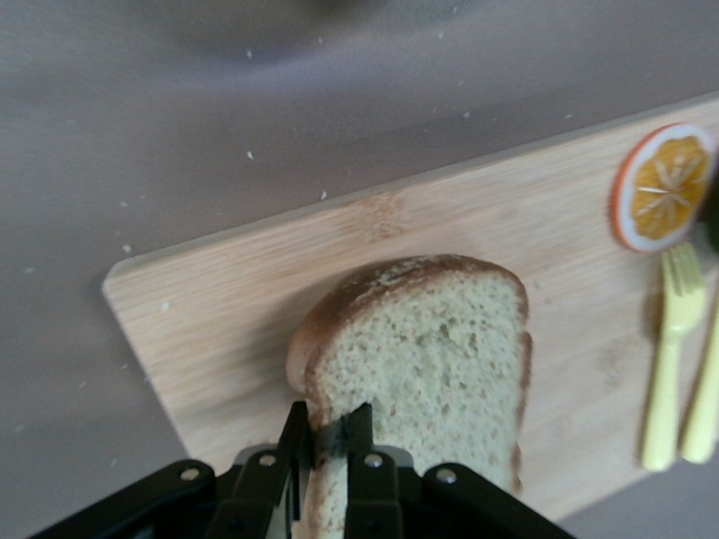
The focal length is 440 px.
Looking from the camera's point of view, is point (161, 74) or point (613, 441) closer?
point (161, 74)

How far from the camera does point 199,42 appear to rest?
13.8cm

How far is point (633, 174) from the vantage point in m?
0.187

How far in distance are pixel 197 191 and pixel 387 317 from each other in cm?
8.0

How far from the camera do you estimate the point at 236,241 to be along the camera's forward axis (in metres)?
0.151

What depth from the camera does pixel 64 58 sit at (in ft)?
0.424

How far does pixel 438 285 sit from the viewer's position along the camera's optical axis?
15.2 cm

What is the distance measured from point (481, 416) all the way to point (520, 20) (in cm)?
15.7

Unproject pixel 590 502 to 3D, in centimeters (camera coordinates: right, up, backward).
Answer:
(14.9, -15.1, -28.1)

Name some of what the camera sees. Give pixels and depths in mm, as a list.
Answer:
- wooden cutting board [225,304]: 157 mm
- orange slice [664,185]: 193 mm
- yellow fork [669,361]: 243 mm

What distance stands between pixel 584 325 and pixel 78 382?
226 millimetres

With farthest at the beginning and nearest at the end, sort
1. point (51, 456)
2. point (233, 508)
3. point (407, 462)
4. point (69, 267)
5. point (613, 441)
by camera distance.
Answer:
point (613, 441) > point (51, 456) > point (69, 267) > point (407, 462) > point (233, 508)

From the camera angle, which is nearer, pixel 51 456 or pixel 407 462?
pixel 407 462

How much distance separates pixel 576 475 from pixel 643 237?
15.4 centimetres

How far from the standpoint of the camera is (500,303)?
16.6cm

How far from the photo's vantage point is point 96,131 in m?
0.138

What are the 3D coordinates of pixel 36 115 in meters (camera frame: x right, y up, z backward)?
(-0.100, 0.048, -0.132)

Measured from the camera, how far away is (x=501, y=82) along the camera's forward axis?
0.173 meters
